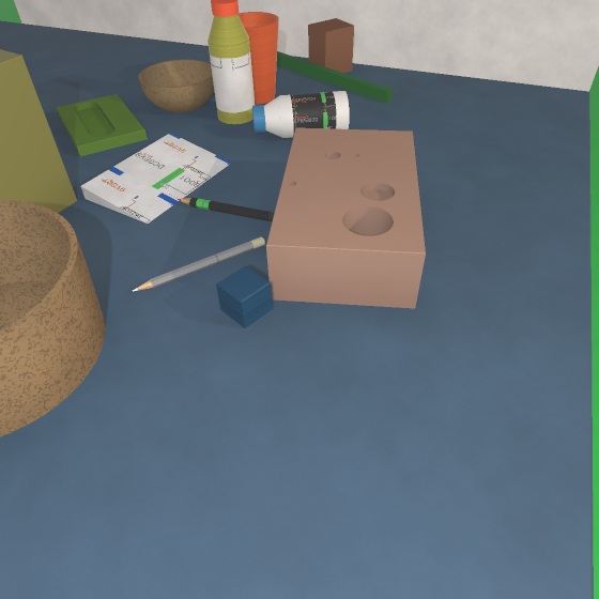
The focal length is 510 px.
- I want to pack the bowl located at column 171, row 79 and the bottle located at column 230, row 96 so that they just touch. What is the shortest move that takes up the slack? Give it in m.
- ~0.013 m.
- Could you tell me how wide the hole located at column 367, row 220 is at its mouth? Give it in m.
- ~0.039 m.
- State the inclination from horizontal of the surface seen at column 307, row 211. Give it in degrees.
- ~0 deg.
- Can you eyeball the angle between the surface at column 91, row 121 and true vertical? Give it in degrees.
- ~89 deg.
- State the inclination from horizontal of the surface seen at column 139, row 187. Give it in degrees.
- ~10 deg.
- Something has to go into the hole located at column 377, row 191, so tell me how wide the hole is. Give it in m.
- ~0.028 m.
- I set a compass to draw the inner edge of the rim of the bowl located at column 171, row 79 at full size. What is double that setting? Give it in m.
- ~0.093 m.
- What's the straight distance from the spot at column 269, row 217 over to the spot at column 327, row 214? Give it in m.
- ~0.099 m.
